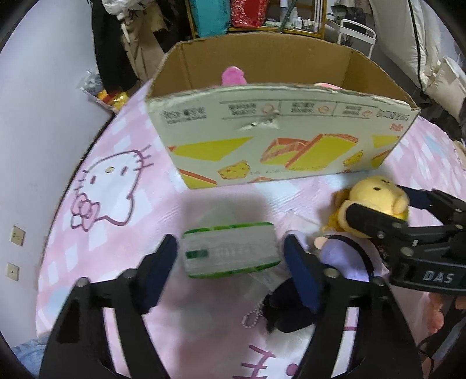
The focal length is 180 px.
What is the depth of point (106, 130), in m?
0.30
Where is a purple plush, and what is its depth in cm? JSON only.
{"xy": [344, 256], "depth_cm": 10.2}
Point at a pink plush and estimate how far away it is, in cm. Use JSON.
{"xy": [233, 76], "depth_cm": 18.2}
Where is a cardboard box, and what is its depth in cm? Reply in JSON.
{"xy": [285, 140], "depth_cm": 12.7}
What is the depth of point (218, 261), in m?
0.09
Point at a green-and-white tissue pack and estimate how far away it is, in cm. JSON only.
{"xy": [229, 250], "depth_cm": 9.2}
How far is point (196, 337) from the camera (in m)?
0.12
